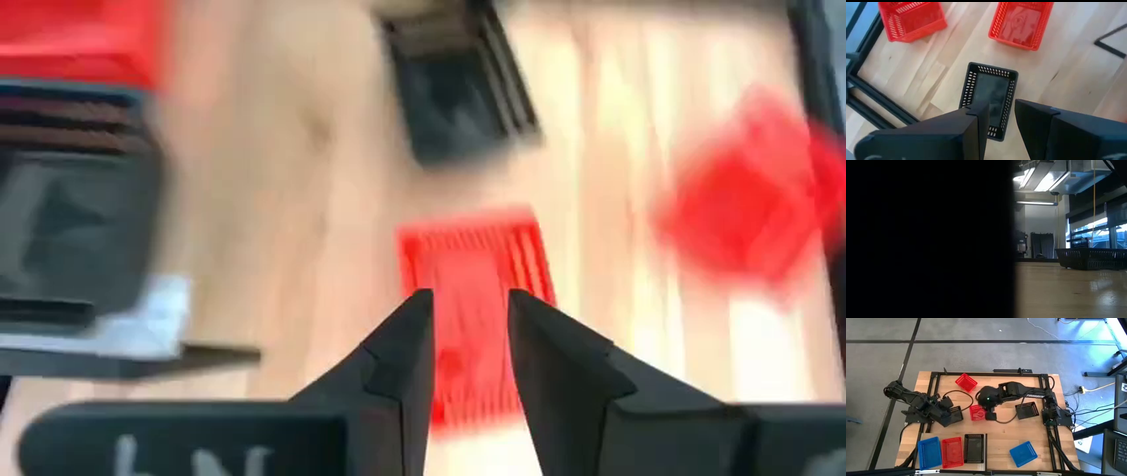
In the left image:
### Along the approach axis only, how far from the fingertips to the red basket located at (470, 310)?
9.0 in

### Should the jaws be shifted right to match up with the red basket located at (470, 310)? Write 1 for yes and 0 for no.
1

